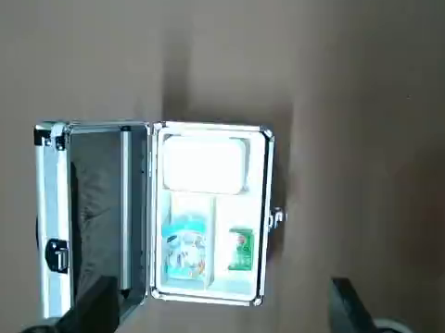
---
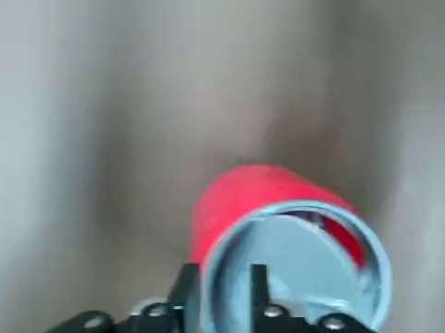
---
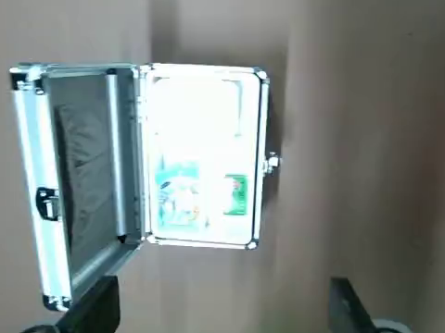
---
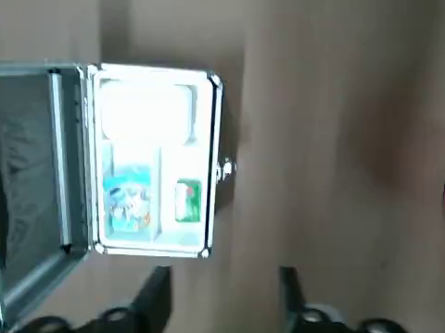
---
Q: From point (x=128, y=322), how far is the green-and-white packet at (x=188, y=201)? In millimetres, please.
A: About 390 millimeters
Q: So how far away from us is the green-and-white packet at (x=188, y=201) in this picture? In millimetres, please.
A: About 496 millimeters
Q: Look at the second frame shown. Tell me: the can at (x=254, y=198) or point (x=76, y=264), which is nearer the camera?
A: The can at (x=254, y=198)
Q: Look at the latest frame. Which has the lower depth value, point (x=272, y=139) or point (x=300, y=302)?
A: Point (x=300, y=302)
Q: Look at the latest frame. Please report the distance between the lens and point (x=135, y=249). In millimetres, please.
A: About 507 millimeters
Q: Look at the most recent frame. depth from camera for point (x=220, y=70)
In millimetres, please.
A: About 548 millimeters
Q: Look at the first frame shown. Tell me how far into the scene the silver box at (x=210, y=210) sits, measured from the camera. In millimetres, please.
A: About 514 millimeters
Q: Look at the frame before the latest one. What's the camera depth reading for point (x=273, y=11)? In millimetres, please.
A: About 531 millimeters
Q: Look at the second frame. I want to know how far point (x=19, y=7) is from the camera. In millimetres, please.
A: About 460 millimeters
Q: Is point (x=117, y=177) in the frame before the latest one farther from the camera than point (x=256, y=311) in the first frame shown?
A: No
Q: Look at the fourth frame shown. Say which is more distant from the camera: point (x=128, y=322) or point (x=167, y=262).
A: Point (x=167, y=262)
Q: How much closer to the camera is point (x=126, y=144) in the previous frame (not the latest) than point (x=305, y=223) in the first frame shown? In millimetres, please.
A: 120 millimeters
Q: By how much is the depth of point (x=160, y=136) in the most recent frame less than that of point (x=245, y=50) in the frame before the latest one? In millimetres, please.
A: 87 millimeters
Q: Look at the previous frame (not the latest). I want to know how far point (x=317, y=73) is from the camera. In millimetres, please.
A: About 549 millimeters
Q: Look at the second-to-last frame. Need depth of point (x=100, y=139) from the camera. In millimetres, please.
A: About 442 millimeters
